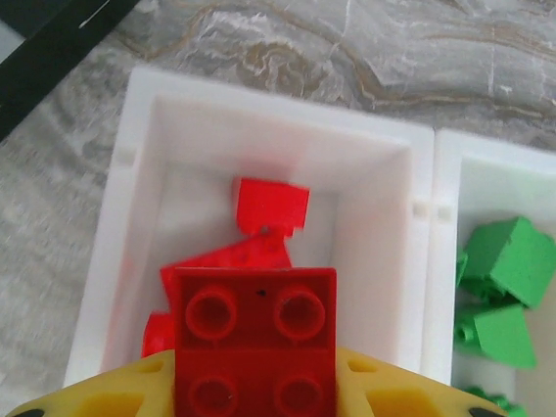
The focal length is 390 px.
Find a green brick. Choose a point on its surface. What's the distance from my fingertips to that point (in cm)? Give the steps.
Where the fingertips would meet: at (252, 372), depth ≈ 9.3 cm
Green brick: at (493, 334), depth ≈ 19.1 cm
Forward = object depth - fingertip depth = 19.1 - 9.3 = 9.8 cm
Right of the fingertips ≈ 12.2 cm
Down from the fingertips ≈ 1.9 cm
Total distance = √(forward² + right² + down²) = √(9.8² + 12.2² + 1.9²) = 15.8 cm
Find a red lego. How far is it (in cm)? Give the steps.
Position in the image: (256, 330)
Edge pixels: (175, 365), (335, 365)
Size in the image = 335 - 175 = 160 px
Physical size ≈ 3.0 cm
Distance from the camera = focal length × physical size / size in the image = 390 × 3.0 / 160 = 7.3 cm
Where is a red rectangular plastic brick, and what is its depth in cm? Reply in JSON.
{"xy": [263, 251], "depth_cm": 19.3}
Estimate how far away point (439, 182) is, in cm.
14.9
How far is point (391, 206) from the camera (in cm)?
15.9
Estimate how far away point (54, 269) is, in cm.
19.7
